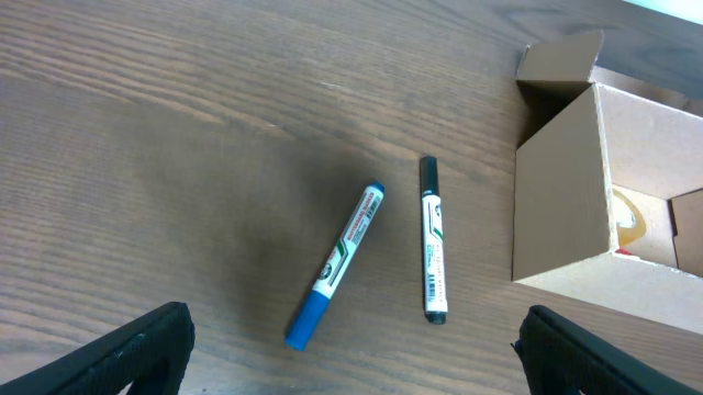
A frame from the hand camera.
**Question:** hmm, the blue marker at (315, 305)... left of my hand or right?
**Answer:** left

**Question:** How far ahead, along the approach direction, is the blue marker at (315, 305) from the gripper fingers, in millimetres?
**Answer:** 118 mm

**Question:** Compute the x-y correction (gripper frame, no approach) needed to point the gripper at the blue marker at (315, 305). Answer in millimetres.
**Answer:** 26 mm to the left, 103 mm down

